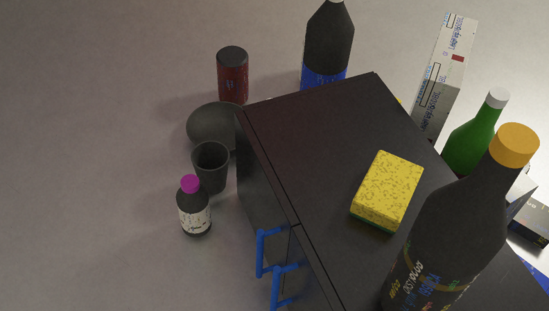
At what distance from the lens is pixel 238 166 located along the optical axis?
86.7 cm

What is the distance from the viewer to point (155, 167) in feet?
3.22

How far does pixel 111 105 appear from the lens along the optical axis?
1081 millimetres

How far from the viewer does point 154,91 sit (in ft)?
3.65

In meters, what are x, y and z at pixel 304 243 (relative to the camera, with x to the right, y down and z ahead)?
(0.038, 0.112, 0.634)

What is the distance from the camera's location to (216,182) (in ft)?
2.99

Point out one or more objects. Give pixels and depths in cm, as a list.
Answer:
- can (232, 74): 101.3 cm
- bottle (327, 42): 88.0 cm
- bowl (213, 123): 105.4 cm

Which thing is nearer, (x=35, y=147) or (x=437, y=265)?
(x=437, y=265)

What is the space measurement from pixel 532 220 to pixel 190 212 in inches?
24.28

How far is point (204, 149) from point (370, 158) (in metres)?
0.33

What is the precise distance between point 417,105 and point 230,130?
40.1cm

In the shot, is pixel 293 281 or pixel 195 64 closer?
pixel 293 281

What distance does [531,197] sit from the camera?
36.89 inches

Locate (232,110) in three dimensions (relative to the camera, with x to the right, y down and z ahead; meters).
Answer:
(-0.089, -0.096, 1.058)

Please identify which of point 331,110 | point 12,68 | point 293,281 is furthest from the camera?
point 12,68

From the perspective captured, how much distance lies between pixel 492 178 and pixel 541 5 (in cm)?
123.6

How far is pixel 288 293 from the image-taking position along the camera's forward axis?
0.78 meters

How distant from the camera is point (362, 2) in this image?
1.35m
